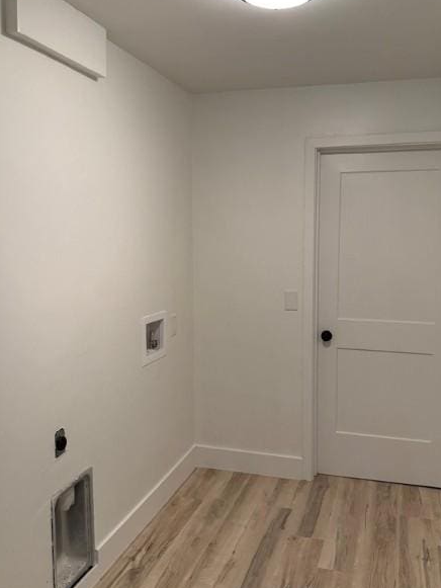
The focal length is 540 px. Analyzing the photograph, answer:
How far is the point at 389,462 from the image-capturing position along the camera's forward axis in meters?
3.38

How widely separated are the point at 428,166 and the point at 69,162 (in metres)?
2.06

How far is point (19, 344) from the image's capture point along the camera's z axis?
196 centimetres

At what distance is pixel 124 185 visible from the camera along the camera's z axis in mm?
2652

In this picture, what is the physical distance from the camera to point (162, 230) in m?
3.07

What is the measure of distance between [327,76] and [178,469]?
250cm

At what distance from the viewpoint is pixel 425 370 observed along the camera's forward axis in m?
3.24

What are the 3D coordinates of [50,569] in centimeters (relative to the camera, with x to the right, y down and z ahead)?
(-66, 107, 217)

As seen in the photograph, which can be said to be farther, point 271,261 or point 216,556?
point 271,261

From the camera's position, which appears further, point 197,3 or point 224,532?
point 224,532

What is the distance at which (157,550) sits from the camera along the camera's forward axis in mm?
2730

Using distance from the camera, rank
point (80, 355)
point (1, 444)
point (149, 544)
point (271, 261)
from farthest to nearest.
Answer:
point (271, 261) → point (149, 544) → point (80, 355) → point (1, 444)

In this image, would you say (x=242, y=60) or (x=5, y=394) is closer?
(x=5, y=394)

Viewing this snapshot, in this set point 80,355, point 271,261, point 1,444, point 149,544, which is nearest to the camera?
point 1,444

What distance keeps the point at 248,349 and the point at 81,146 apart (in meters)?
1.73

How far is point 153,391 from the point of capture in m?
3.03

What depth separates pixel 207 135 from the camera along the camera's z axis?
340 cm

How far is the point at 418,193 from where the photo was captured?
314cm

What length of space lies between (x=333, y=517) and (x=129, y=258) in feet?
5.92

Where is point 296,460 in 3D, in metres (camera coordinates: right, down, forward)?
(0.49, 1.07, 3.46)

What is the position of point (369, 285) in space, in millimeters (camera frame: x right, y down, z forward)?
(926, -51, 3289)

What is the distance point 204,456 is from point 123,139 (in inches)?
84.5

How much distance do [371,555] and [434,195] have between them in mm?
1988
